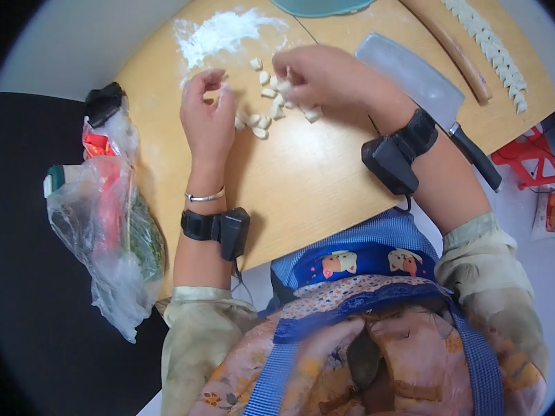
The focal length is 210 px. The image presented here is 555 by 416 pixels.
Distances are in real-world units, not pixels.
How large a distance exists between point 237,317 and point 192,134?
252mm

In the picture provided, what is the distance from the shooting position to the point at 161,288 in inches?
14.58

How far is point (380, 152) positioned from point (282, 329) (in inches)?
8.26

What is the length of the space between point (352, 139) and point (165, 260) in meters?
0.388

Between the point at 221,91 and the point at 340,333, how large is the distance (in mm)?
302

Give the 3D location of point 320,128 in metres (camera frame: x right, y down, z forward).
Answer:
(0.056, -0.108, 0.271)

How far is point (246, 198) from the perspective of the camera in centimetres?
31.1

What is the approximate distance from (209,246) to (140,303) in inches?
8.96

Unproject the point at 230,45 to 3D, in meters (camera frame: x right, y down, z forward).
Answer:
(-0.090, -0.288, 0.293)

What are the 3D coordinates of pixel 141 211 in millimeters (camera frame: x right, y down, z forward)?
(-264, 6, 355)

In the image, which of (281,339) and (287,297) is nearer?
(281,339)

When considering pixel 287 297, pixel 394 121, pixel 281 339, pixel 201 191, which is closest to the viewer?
pixel 394 121

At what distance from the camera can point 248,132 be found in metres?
0.297

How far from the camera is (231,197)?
31.9 centimetres

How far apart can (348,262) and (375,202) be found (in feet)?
0.411

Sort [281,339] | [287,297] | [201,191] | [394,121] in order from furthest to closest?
[287,297] > [201,191] > [281,339] > [394,121]

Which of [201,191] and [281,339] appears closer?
[281,339]

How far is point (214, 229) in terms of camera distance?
0.274 meters

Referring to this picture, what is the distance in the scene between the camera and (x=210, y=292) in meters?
0.281

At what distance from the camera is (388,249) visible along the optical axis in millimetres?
349

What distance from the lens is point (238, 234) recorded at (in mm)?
258

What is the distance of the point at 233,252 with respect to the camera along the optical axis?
0.274 metres

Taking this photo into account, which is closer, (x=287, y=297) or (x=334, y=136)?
(x=334, y=136)
